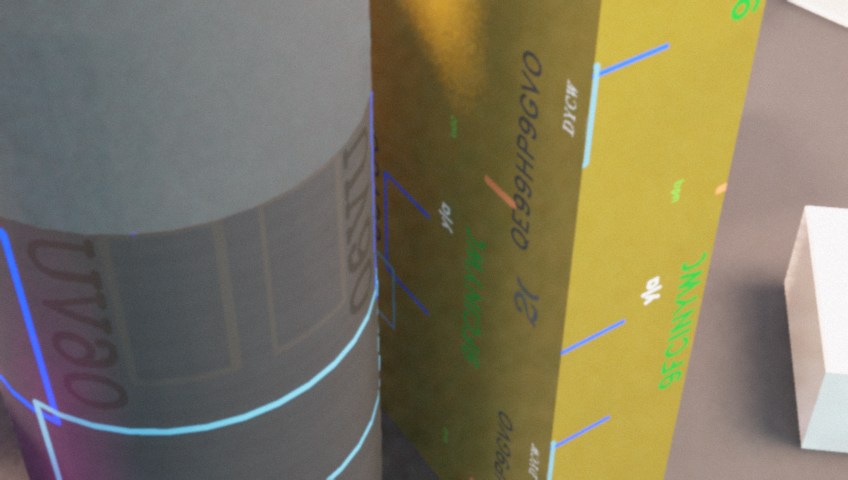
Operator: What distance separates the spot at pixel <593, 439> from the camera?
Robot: Around 294 mm.
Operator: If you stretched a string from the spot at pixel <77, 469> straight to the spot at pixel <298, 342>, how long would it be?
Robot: Estimated: 51 mm.
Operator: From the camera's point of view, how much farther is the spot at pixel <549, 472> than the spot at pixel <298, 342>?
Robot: Looks like 61 mm.
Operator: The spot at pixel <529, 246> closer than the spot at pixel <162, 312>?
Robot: no
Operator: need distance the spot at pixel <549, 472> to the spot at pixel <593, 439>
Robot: Close to 12 mm.
